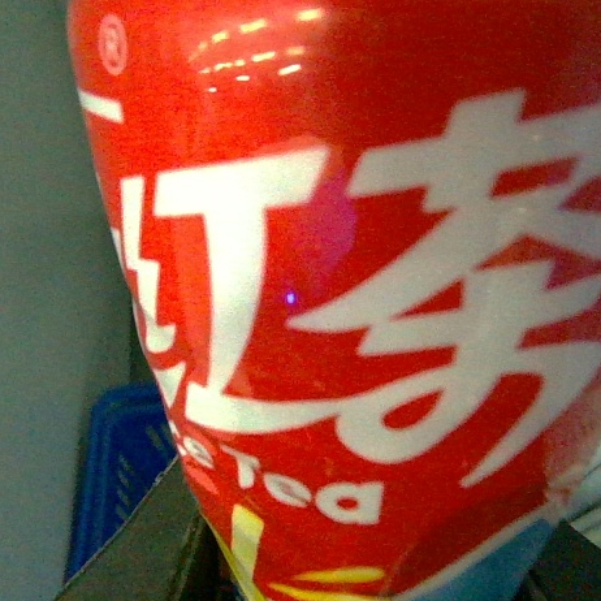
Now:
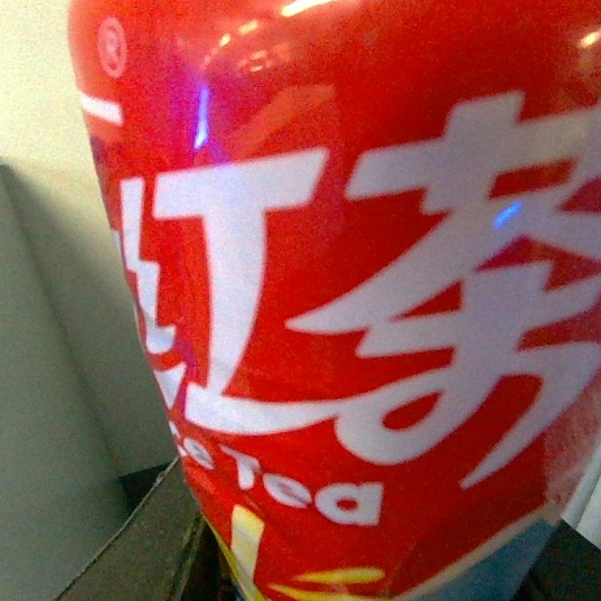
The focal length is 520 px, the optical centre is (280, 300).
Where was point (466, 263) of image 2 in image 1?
moved
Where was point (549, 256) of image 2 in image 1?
moved
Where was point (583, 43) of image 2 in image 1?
moved
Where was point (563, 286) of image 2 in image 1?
moved
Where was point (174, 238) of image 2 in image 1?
moved
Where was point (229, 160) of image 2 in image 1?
moved
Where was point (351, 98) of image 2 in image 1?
moved
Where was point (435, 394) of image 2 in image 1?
moved
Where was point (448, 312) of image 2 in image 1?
moved
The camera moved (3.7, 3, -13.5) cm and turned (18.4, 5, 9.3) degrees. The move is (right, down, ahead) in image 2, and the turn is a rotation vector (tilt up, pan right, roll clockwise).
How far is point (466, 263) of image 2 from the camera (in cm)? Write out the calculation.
In image 1: it moved, so can't triangulate
Depth by eye ≈ 4.9 cm
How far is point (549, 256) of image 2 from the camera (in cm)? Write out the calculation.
In image 1: it moved, so can't triangulate
Depth by eye ≈ 4.9 cm
